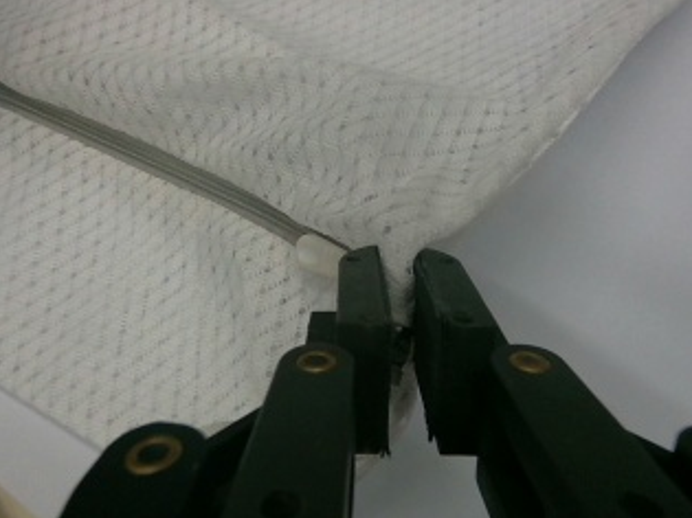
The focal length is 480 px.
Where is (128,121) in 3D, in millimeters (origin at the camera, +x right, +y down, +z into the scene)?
(-75, -48, 167)

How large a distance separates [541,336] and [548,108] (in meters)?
0.07

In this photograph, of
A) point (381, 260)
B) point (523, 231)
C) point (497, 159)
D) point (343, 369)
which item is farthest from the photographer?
point (523, 231)

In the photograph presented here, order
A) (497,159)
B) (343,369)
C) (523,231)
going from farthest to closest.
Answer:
(523,231), (497,159), (343,369)

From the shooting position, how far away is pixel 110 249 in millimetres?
163

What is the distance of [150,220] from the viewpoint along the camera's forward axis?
0.16m

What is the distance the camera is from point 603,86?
173mm

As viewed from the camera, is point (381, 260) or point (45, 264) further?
point (45, 264)

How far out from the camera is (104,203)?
0.17 meters

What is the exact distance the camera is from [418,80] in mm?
170

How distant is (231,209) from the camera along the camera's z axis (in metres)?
0.16

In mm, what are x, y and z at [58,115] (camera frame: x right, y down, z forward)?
(-106, -53, 176)

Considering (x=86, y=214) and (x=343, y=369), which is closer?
(x=343, y=369)

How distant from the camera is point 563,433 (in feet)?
0.18

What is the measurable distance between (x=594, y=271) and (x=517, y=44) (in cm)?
8.6

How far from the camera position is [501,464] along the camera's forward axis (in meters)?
0.07

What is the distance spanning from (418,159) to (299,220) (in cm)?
3.8

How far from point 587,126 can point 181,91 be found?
0.14m

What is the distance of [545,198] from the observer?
16.3 centimetres

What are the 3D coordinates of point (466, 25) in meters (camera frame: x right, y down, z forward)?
(0.046, -0.089, 0.180)

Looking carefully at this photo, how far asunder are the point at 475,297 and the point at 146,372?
0.10 metres

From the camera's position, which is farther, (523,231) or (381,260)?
(523,231)

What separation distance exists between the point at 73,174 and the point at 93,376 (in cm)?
7.4
